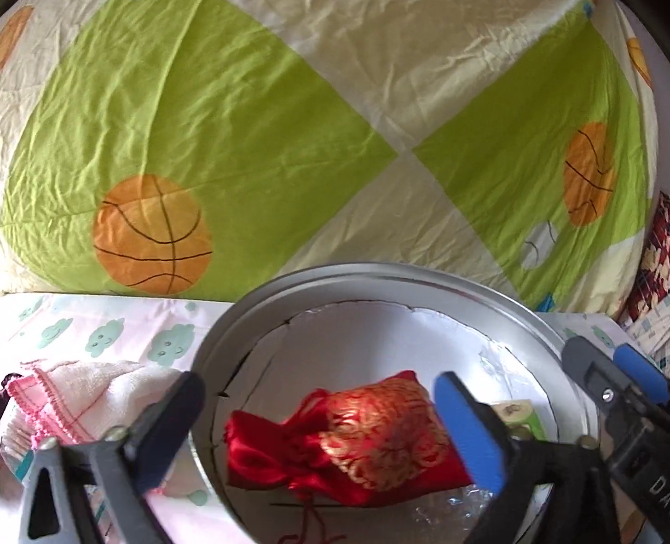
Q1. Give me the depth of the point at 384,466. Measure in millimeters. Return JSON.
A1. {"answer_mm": 94}

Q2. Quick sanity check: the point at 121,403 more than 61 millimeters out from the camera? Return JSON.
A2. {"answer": true}

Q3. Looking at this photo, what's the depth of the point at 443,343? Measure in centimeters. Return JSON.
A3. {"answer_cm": 25.7}

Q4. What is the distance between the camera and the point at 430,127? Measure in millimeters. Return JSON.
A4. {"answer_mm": 223}

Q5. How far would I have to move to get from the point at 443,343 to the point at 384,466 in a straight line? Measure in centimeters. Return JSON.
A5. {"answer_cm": 18.5}

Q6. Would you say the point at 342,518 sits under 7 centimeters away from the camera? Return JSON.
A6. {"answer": false}

